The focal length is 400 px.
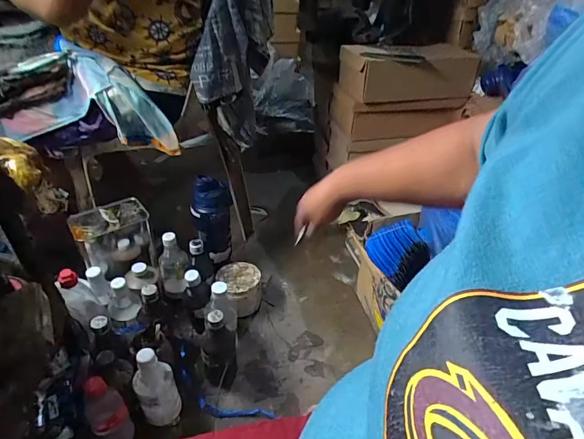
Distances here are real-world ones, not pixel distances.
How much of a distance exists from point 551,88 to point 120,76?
746mm

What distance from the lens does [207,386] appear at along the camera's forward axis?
821 mm

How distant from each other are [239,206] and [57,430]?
0.66 meters

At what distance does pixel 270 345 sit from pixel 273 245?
0.33 m

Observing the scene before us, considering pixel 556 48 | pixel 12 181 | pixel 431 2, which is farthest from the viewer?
pixel 431 2

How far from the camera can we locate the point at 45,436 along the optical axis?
66.5 centimetres

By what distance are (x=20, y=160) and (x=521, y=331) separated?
0.53 metres

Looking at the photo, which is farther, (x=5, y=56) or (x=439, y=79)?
(x=439, y=79)

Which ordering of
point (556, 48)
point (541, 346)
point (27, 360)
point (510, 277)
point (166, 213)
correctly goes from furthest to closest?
1. point (166, 213)
2. point (27, 360)
3. point (556, 48)
4. point (510, 277)
5. point (541, 346)

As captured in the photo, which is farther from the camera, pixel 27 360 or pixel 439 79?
pixel 439 79

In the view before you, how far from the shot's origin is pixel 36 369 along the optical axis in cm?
54.5

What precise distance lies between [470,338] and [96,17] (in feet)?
2.75

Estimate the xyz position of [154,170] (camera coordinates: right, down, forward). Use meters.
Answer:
(-0.498, -0.175, 1.436)

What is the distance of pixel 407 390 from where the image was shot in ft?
0.52

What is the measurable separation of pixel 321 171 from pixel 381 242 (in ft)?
2.33

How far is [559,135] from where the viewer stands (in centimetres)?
18.7

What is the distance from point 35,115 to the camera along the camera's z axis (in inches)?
29.46

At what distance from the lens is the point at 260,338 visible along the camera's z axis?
92.9 cm

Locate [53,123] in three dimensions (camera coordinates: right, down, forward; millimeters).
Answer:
(-458, -184, 765)

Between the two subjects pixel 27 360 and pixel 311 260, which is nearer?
pixel 27 360

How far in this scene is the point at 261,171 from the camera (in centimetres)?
150.3

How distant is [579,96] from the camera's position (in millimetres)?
186

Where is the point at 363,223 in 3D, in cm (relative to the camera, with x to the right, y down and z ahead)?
(19.0, 1.2, 104.9)
